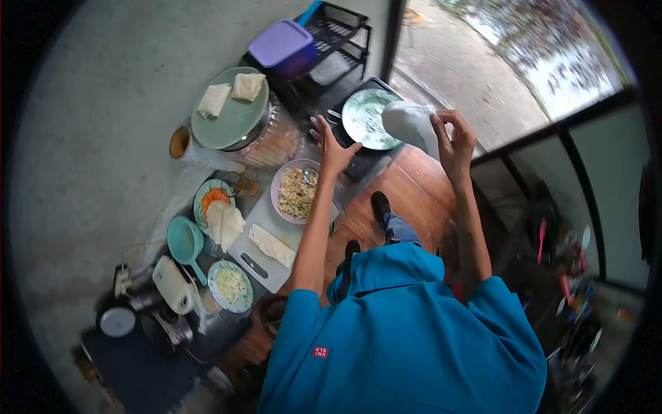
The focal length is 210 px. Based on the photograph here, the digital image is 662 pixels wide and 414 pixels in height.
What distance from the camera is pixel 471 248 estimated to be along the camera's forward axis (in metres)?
0.330

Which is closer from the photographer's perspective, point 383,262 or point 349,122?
point 383,262

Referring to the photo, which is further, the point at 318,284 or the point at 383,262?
the point at 383,262

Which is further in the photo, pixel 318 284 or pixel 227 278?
pixel 227 278

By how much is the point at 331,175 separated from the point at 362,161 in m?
0.244

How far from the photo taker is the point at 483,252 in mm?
317

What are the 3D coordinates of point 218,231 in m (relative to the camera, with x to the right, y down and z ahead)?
(-0.424, 0.076, 0.696)

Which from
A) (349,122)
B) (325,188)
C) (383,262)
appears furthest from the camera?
(349,122)

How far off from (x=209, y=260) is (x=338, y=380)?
2.488 ft

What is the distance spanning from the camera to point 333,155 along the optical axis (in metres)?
0.456

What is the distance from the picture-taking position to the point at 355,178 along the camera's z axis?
0.665 meters

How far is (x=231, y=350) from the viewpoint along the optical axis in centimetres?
127.9

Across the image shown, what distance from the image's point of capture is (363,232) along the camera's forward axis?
1.454m

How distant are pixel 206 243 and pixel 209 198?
17.9cm

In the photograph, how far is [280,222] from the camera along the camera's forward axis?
691 mm

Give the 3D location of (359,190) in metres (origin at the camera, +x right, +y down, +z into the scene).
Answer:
(0.085, -0.064, 0.675)

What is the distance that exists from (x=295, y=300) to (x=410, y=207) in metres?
1.188

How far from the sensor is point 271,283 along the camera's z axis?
0.708 m

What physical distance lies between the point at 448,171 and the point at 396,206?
3.572 ft

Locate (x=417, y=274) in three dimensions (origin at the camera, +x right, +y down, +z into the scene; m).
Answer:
(0.207, 0.156, 0.470)

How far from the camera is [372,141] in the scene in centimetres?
63.5

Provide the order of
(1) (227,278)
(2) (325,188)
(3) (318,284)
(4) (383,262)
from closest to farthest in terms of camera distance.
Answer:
(3) (318,284) → (2) (325,188) → (4) (383,262) → (1) (227,278)

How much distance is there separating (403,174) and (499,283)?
3.982 ft
